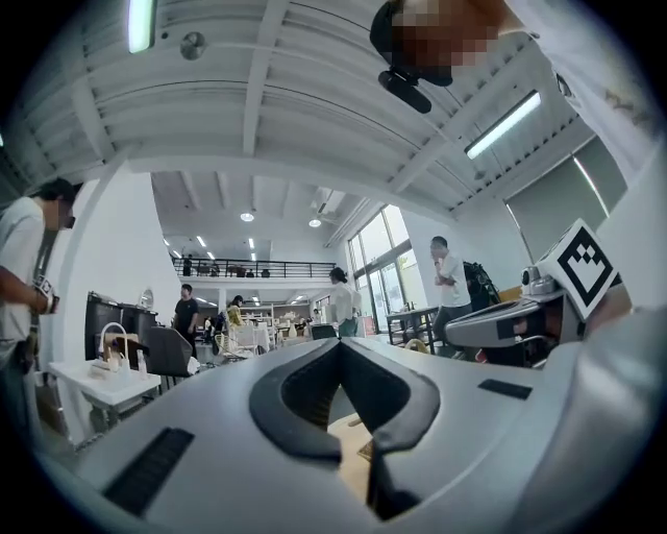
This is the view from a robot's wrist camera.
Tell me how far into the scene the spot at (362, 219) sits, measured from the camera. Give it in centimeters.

527.6 cm

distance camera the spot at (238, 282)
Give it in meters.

4.770 m

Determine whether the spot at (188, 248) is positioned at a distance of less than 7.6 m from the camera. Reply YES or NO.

YES

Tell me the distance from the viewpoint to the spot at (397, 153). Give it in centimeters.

162.4 cm

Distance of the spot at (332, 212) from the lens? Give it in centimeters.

565.6 cm

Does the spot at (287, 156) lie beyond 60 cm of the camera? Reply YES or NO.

YES

